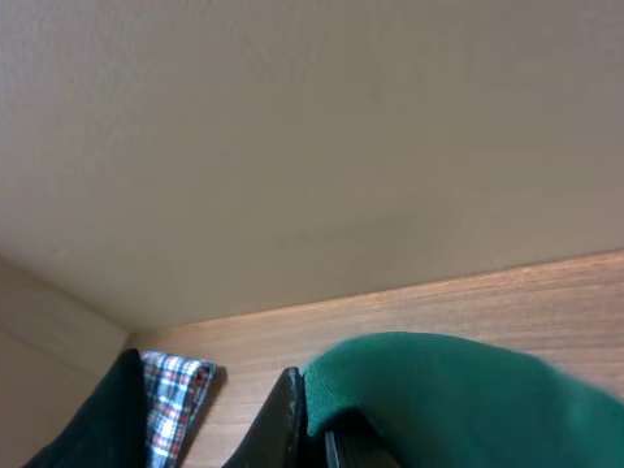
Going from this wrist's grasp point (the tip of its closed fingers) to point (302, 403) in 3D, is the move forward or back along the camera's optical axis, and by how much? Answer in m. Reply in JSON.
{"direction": "back", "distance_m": 0.021}

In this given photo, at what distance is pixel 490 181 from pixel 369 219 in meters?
0.130

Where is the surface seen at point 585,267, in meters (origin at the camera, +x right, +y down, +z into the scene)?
(0.269, 0.033, 0.407)

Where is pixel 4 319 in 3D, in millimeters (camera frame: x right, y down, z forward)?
(-578, 160, 797)

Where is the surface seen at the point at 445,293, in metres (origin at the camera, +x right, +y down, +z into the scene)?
(0.157, 0.069, 0.492)

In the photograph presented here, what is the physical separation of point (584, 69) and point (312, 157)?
223mm

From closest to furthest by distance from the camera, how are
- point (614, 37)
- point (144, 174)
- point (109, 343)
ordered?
point (614, 37) < point (144, 174) < point (109, 343)

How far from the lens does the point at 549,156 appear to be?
1.100 ft

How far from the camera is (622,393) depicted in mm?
329

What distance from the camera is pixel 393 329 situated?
1.665 ft

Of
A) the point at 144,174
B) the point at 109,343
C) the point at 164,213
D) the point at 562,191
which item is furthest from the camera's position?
the point at 109,343

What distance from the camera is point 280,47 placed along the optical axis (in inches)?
12.49

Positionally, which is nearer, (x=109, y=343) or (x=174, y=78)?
(x=174, y=78)

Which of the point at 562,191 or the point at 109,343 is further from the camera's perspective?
the point at 109,343

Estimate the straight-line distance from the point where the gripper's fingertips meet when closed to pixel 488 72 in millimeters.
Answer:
277

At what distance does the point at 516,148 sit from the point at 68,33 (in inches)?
15.13

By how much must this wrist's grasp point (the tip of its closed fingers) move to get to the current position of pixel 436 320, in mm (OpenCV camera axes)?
(140, 64, 382)

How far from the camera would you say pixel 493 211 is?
39.7 cm

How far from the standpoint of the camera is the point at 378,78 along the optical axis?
12.51 inches

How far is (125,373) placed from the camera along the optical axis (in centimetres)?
68.7

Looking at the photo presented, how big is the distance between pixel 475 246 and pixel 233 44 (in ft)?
1.008

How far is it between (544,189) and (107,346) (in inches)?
34.96

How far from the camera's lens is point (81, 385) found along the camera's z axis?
862 millimetres

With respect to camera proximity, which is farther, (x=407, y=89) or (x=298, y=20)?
(x=407, y=89)

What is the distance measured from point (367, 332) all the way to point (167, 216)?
29.4cm

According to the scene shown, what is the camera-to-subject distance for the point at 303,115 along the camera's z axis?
1.192ft

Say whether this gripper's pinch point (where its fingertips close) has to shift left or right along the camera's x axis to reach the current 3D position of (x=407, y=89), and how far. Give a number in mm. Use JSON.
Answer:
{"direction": "right", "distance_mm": 71}
